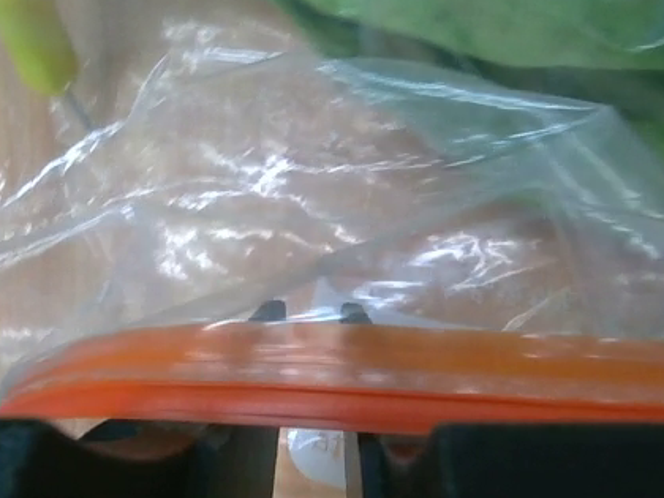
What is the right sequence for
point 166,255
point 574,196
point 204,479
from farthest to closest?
point 166,255 > point 574,196 > point 204,479

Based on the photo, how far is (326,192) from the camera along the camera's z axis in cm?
18.1

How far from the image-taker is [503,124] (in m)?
0.168

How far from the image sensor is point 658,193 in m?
0.164

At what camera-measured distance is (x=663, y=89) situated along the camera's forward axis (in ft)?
0.527

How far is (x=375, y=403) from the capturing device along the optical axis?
0.086 metres

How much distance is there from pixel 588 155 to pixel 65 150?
160 mm

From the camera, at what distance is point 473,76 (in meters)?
0.169

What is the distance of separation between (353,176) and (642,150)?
0.079 m

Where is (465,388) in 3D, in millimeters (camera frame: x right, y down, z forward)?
(19, 20, 89)

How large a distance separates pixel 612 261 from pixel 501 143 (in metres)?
0.045

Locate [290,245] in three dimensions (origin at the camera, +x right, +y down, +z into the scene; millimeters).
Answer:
(-12, -1, 184)

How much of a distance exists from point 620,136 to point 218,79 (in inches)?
4.60

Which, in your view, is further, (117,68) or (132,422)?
(117,68)

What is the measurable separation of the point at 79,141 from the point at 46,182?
0.018 metres

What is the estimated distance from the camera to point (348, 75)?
0.178m

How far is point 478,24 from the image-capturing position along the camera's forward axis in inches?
6.55

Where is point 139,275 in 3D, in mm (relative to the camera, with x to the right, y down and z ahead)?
(-61, 8, 195)

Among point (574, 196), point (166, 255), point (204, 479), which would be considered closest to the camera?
point (204, 479)

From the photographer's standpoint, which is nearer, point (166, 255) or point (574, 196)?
point (574, 196)

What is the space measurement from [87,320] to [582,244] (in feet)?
0.503

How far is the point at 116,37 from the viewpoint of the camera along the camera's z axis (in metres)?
0.197

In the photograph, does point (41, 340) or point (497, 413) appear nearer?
point (497, 413)
